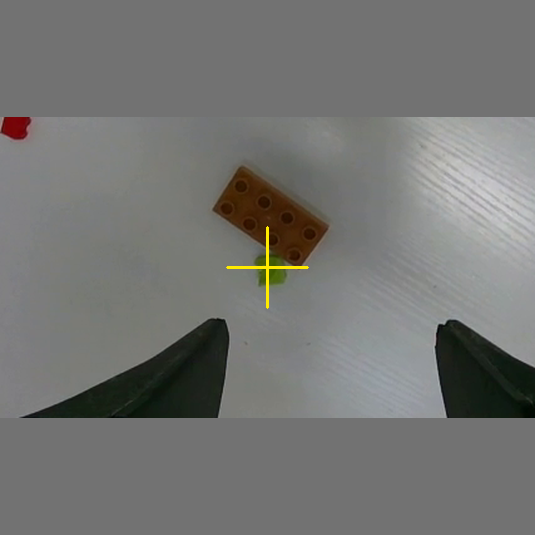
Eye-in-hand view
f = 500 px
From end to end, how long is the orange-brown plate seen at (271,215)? Roughly 6.3 centimeters
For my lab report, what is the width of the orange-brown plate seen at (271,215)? Roughly 3.4 centimeters
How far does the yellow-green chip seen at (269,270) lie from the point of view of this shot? Roughly 30.3 centimeters
